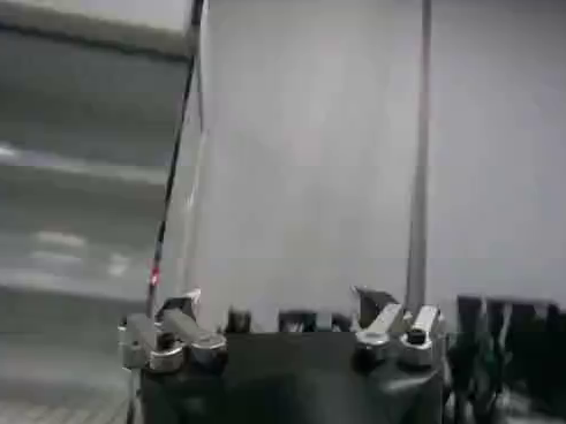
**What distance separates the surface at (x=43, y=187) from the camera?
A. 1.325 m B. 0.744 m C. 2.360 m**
A. 1.325 m

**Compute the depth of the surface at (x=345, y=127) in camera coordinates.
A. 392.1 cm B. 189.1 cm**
B. 189.1 cm

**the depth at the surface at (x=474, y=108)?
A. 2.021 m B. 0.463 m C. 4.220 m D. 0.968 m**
A. 2.021 m

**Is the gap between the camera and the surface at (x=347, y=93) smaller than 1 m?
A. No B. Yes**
A. No

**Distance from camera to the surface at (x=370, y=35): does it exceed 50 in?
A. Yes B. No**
A. Yes

